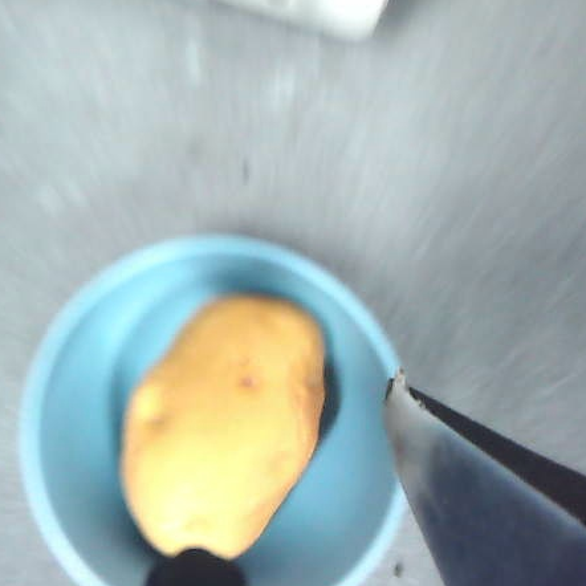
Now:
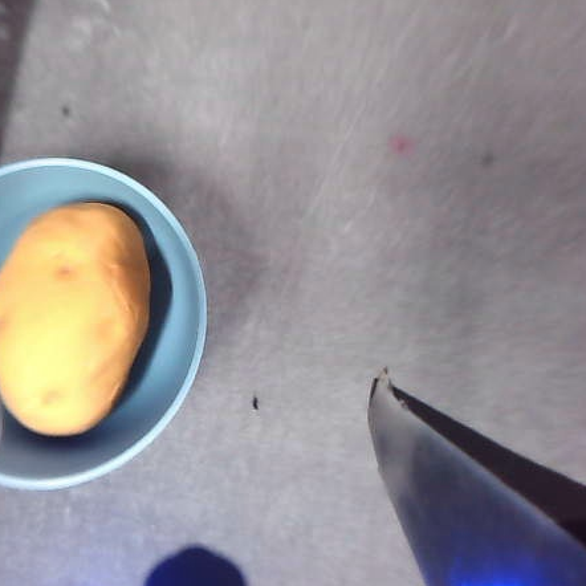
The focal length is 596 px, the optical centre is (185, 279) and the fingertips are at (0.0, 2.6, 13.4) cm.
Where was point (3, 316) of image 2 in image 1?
[164, 415]
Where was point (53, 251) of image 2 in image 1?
[238, 355]
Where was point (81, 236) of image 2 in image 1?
[273, 346]
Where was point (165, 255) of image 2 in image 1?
[345, 376]
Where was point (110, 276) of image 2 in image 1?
[297, 402]
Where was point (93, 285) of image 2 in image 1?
[278, 410]
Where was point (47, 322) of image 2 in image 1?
[216, 439]
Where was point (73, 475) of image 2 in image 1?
out of view
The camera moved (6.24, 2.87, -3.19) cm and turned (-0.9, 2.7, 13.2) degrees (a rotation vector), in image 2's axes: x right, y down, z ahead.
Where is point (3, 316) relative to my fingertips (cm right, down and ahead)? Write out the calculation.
In image 1: (164, 415)
Lens distortion: small
Without the rotation = (164, 415) rotated by (0.9, -2.7, -13.2) degrees = (167, 410)
Shift in x = 167 - 3 = 164 px
Pixels from centre = 167 - 185 = -18 px
Depth = (focal length * move right - pixels from centre * move ahead) / shift = (596 * 6.24 - (-18) * (-3.19)) / 164 = (3719.04 - 57.42) / 164 = 3661.62 / 164 = 22.3 cm
Right of the camera = (x - centre x) * depth / focal length = (3 - 185) * 22.3 / 596 = -6.8 cm
Down from the camera = (y - centre y) * depth / focal length = (316 - 279) * 22.3 / 596 = 1.4 cm
Offset = (right, down, depth) - fingertips = (-6.8, 1.4, 22.3) - (0.0, 2.6, 13.4) = (-6.8, -1.2, 8.9) cm
Between the fingers? no
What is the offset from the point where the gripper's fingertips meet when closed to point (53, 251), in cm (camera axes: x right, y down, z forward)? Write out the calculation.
In image 1: (238, 355)
Lens distortion: small
Without the rotation = (238, 355) rotated by (0.9, -2.7, -13.2) degrees = (225, 335)
Shift in x = 225 - 53 = 172 px
Pixels from centre = 225 - 185 = 40 px
Depth = (focal length * move right - pixels from centre * move ahead) / shift = (596 * 6.24 - 40 * (-3.19)) / 172 = (3719.04 - (-127.6)) / 172 = 3846.64 / 172 = 22.4 cm
Right of the camera = (x - centre x) * depth / focal length = (53 - 185) * 22.4 / 596 = -5.0 cm
Down from the camera = (y - centre y) * depth / focal length = (251 - 279) * 22.4 / 596 = -1.1 cm
Offset = (right, down, depth) - fingertips = (-5.0, -1.1, 22.4) - (0.0, 2.6, 13.4) = (-5.0, -3.7, 9.0) cm
Between the fingers? no
